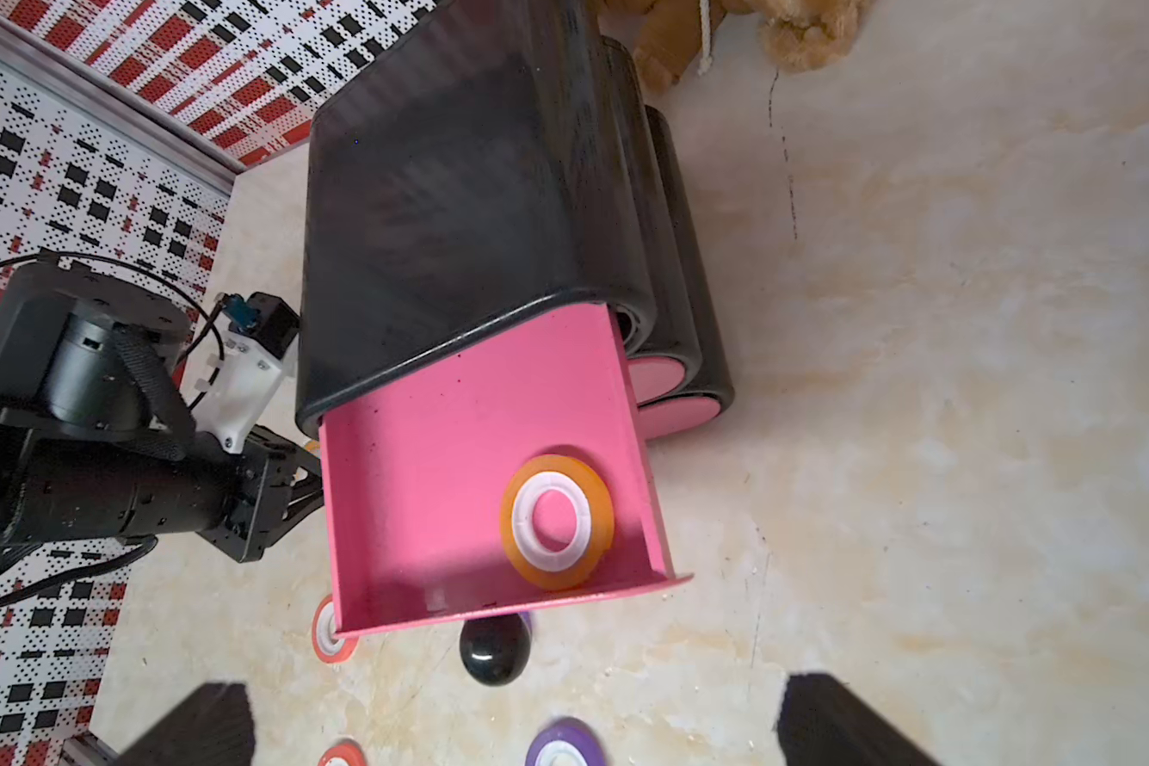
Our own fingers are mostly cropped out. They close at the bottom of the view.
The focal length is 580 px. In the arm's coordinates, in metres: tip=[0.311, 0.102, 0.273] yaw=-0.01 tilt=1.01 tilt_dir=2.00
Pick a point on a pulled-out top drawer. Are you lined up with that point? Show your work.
Pulled-out top drawer: at (418, 469)
Going straight down, the gripper lands at: (801, 686)
Error right in the image ≈ -0.150 m
Error up in the image ≈ 0.099 m
Image right, in the arm's axes = (cos(yaw), sin(yaw)) = (cos(-0.01), sin(-0.01)) = (1.000, -0.010)
Image up, in the arm's axes = (-sin(yaw), cos(yaw)) = (0.010, 1.000)
Move = error right × image right + error up × image up = -0.150 × (1.000, -0.010) + 0.099 × (0.010, 1.000) = (-0.149, 0.101) m
New position = tip + move = (0.311, 0.102) + (-0.149, 0.101) = (0.162, 0.203) m
Length of the move = √((-0.149)² + 0.101²) = 0.180 m
Lined up (within 0.02 m)? 0.180 ≥ 0.02, so no
